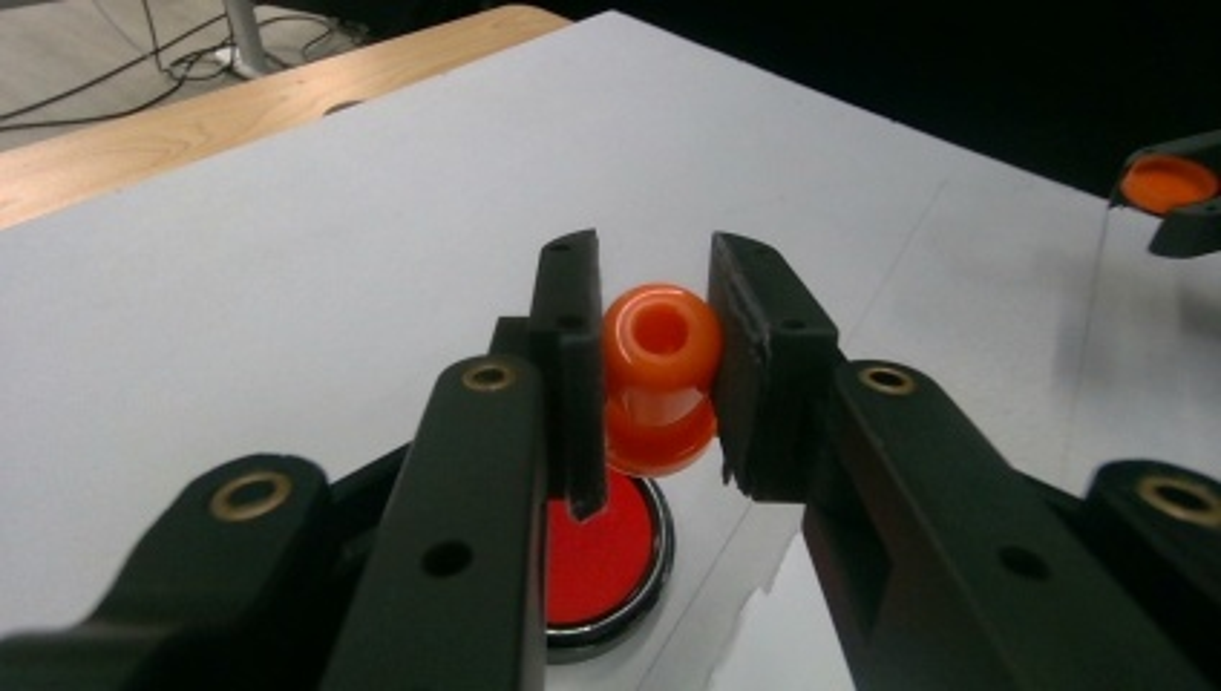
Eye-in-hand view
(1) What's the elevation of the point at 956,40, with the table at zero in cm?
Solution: About 3.8 cm
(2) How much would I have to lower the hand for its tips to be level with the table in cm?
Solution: About 10.5 cm
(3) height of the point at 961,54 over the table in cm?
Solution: About 3.0 cm
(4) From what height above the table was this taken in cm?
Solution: About 17.8 cm
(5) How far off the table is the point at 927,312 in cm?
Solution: About 0.0 cm
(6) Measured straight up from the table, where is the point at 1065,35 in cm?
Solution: About 6.0 cm
